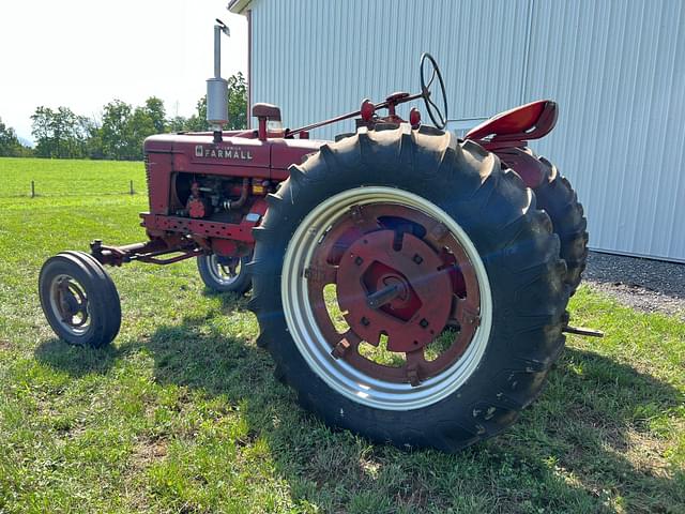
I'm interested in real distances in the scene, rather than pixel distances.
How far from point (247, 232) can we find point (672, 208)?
18.7 ft

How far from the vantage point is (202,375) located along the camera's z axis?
298 cm

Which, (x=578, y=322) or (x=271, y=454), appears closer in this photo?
(x=271, y=454)

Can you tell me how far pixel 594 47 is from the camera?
22.1 feet

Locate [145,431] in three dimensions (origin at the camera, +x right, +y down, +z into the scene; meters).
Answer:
(-0.92, 0.81, 2.38)

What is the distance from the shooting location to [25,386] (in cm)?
278

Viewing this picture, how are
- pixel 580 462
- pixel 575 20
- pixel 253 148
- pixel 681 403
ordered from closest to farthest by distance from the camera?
pixel 580 462 → pixel 681 403 → pixel 253 148 → pixel 575 20

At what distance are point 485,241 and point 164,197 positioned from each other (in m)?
2.68

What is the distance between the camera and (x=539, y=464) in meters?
2.12

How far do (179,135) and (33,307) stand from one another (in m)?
1.92

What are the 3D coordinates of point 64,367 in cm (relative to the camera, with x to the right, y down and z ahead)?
(-163, 65, 301)

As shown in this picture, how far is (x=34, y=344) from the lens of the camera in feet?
11.2

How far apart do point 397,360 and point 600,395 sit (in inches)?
44.6

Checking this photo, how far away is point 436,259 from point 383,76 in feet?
24.0

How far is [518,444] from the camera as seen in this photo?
7.38 ft

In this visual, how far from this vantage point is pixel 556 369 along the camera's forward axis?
120 inches

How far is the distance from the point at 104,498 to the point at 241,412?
2.45ft

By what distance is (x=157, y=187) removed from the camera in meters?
3.78

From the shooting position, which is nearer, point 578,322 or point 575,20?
point 578,322

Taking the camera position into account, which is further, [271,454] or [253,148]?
[253,148]

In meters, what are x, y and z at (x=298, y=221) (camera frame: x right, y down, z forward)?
(-0.20, -0.16, 2.25)

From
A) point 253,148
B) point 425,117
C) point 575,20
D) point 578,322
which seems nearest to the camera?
point 253,148

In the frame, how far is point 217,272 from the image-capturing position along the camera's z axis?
4.81 metres
